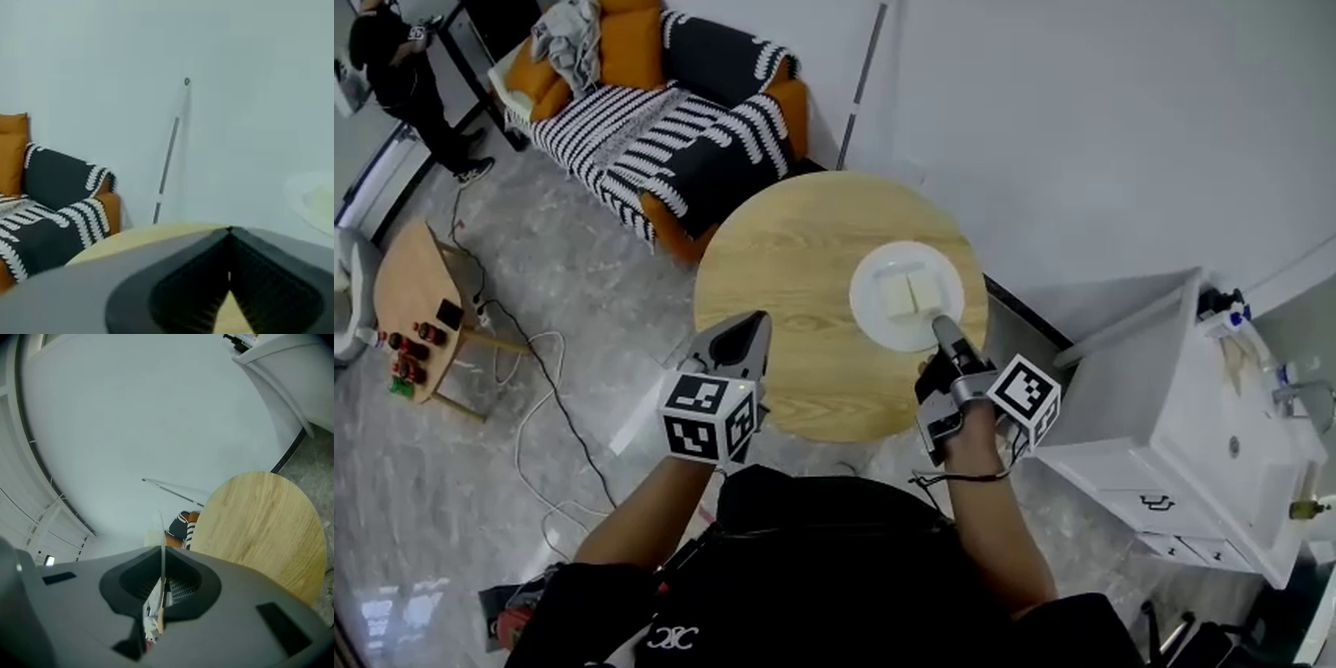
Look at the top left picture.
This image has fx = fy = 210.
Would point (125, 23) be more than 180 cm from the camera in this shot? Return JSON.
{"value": false}
